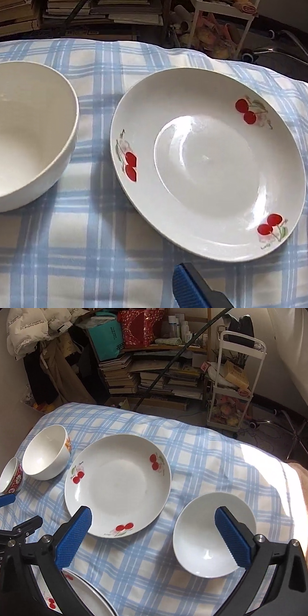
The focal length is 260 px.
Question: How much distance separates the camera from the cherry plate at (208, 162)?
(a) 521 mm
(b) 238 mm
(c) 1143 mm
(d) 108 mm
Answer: b

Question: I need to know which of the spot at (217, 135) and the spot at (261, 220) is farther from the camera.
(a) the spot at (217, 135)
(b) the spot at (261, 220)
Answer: a

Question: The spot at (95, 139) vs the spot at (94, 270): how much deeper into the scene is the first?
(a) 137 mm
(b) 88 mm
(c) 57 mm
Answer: c

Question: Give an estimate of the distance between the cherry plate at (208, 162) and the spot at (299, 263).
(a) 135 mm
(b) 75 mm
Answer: a

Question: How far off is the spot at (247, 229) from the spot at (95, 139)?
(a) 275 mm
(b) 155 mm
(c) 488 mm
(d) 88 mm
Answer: b

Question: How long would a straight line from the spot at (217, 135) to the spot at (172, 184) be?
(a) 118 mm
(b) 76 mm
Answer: b

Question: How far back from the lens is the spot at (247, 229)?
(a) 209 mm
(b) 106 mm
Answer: a

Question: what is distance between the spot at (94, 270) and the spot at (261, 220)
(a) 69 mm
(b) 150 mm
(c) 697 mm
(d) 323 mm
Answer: b

